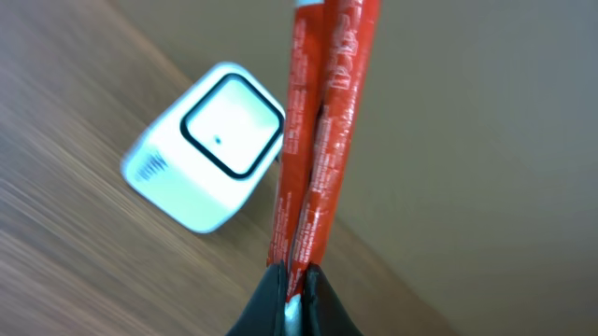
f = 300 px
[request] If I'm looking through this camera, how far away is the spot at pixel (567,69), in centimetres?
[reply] 25.0 centimetres
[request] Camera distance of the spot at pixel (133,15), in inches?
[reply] 13.0 inches
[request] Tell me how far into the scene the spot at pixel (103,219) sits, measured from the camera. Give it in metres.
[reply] 0.223 metres
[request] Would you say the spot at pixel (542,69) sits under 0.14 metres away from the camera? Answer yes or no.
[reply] no
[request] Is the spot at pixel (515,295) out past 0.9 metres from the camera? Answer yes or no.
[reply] no
